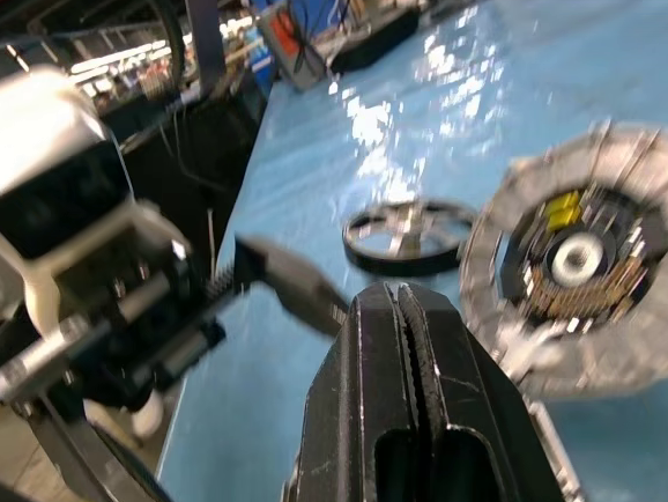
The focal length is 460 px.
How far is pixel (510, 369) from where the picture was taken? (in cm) about 14.8 centimeters
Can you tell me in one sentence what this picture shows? A blurry view past a black gripper shows a shiny blue work surface with a black-rimmed ring and a round grey part with electronics in its middle, while another robot arm reaches in from the left.
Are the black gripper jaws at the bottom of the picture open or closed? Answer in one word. Closed
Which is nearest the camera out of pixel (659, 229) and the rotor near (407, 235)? pixel (659, 229)
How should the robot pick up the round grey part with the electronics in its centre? Grip it gently by its grey outer body and keep the jaws away from the exposed electronics in the middle.
